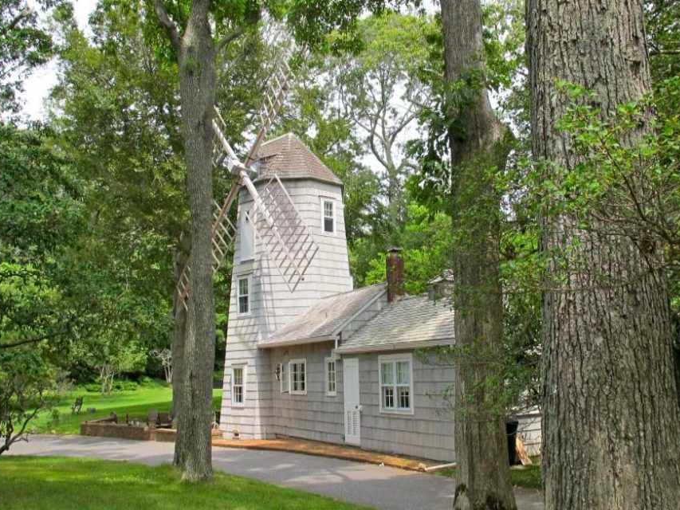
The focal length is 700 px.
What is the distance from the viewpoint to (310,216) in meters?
23.6

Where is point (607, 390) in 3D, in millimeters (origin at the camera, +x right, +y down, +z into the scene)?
(1489, 755, 3870)

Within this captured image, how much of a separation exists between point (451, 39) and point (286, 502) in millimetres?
7566

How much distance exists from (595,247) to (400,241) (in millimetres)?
27521

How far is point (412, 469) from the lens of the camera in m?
15.0

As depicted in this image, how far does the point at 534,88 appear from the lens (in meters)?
4.44

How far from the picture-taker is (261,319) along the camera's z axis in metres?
23.5

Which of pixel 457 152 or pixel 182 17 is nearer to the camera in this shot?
pixel 457 152

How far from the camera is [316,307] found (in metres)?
23.5

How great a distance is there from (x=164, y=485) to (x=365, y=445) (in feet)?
22.6

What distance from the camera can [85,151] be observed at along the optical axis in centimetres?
2502

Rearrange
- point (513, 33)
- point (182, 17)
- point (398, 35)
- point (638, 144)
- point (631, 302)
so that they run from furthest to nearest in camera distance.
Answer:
point (398, 35)
point (513, 33)
point (182, 17)
point (631, 302)
point (638, 144)

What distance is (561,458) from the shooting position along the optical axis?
4001 mm

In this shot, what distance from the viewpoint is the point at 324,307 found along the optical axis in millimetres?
22927

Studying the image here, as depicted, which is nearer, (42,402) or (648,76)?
(648,76)

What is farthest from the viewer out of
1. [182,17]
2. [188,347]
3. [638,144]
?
[182,17]

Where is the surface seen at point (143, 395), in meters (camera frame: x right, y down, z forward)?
(-14.34, 10.25, 51.03)

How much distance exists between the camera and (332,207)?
2436 cm

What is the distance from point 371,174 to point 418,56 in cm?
626

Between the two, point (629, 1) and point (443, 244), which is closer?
point (629, 1)

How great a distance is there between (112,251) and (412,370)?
1419cm

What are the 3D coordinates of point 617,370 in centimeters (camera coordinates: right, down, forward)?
(154, 64, 387)

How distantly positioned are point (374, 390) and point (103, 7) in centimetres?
1155
